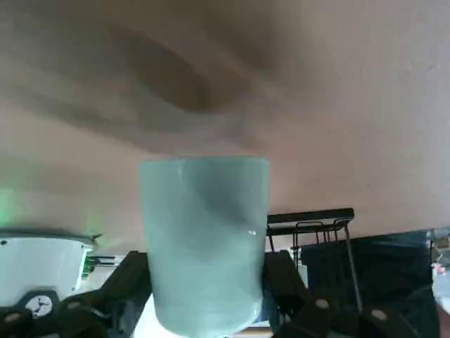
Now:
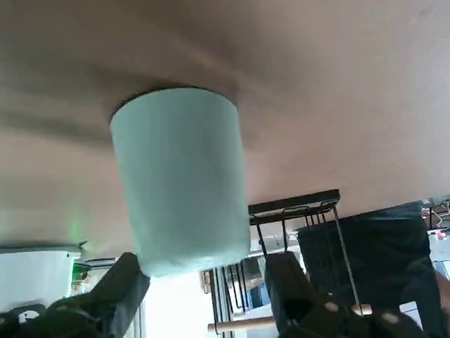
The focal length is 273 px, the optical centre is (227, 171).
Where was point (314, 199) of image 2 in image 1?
[328, 215]
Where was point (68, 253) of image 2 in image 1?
[82, 245]
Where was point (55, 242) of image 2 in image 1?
[71, 231]
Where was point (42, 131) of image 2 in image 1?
[111, 124]
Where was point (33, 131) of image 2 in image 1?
[104, 123]
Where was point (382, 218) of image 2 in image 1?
[387, 243]
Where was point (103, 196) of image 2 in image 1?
[135, 191]
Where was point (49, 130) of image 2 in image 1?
[117, 124]
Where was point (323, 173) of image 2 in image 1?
[342, 190]
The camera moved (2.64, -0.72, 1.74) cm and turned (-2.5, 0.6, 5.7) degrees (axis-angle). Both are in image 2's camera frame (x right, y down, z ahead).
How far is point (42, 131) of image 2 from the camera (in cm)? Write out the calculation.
Match in image 1: (111, 124)
Lens distortion: small
Corrected for the turn = (111, 124) rotated by (2.5, -0.6, -5.7) degrees = (102, 123)
Parallax in x = 102 - 42 = 60 px
Pixels from centre = 102 - 227 = -125 px
Depth = (focal length * move right - pixels from centre * move ahead) / parallax = (273 * 2.64 - (-125) * 1.74) / 60 = (720.72 - (-217.5)) / 60 = 938.22 / 60 = 15.6 cm
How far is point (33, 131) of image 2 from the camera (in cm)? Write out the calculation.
Match in image 1: (104, 123)
Lens distortion: small
Corrected for the turn = (104, 123) rotated by (2.5, -0.6, -5.7) degrees = (95, 123)
Parallax in x = 95 - 33 = 62 px
Pixels from centre = 95 - 227 = -132 px
Depth = (focal length * move right - pixels from centre * move ahead) / parallax = (273 * 2.64 - (-132) * 1.74) / 62 = (720.72 - (-229.68)) / 62 = 950.4 / 62 = 15.3 cm
